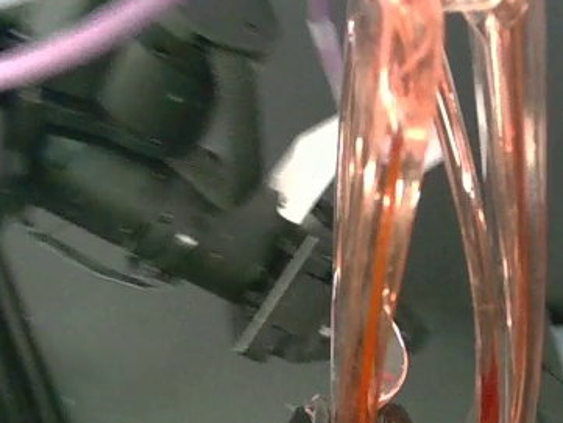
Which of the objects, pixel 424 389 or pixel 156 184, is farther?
pixel 424 389

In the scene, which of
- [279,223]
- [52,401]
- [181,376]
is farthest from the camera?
[52,401]

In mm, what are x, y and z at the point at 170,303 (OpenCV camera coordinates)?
(-83, 70, 470)

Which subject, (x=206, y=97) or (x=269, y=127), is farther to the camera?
(x=269, y=127)

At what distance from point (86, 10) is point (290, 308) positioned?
136 millimetres

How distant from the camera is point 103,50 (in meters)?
0.202

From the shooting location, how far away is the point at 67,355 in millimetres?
487

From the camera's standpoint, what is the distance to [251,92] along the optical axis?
216 millimetres

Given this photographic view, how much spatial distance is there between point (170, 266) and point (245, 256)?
0.105ft

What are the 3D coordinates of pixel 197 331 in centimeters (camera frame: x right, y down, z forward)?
(-6.0, 8.7, 44.7)

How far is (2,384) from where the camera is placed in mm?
488

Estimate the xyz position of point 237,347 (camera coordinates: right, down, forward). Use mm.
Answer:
(-18, 57, 257)

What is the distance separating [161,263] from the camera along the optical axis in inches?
10.34

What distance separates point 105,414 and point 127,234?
24.3cm

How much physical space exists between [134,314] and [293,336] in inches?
9.65

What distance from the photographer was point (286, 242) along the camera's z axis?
0.268m

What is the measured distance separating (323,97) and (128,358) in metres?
0.255

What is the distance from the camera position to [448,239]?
0.400 metres

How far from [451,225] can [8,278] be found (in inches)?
15.34

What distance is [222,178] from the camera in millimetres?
249

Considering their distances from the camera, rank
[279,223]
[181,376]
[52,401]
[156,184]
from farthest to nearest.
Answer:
1. [52,401]
2. [181,376]
3. [279,223]
4. [156,184]

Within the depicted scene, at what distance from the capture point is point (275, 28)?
8.77 inches
